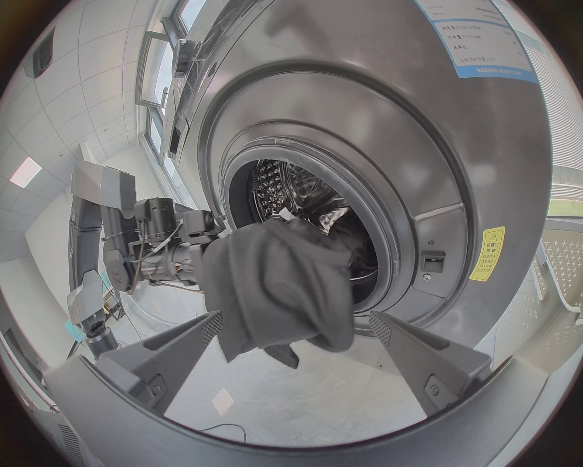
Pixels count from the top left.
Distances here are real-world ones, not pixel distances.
Pixel (305,103) and pixel (317,123) sit about 0.8 inches from each other.
The distance from the camera to pixel (317,123) comes out to 4.3 inches.
From the lens, pixel (381,281) is about 6.4 inches away.
